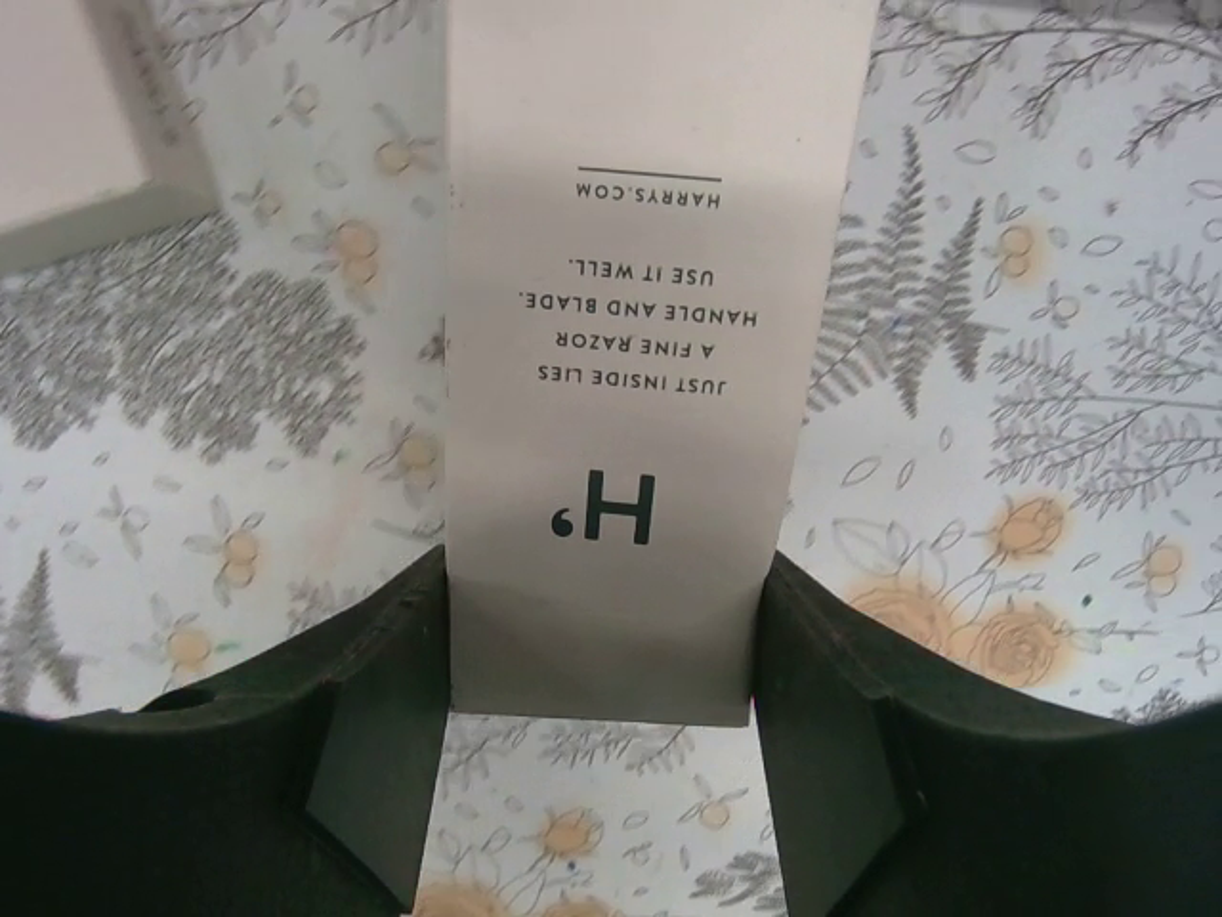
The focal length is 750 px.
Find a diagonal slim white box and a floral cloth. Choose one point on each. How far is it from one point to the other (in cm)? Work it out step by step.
Diagonal slim white box: at (652, 151), depth ≈ 10.1 cm
Floral cloth: at (222, 386), depth ≈ 21.0 cm
Gap across the image ≈ 11.7 cm
Depth gap = 21.0 - 10.1 = 10.9 cm
Straight-line distance = √(gap across the image² + depth gap²) = √(11.7² + 10.9²) = 16.0 cm
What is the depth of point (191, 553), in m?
0.22
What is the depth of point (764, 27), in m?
0.10
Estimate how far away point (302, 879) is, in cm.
7.0
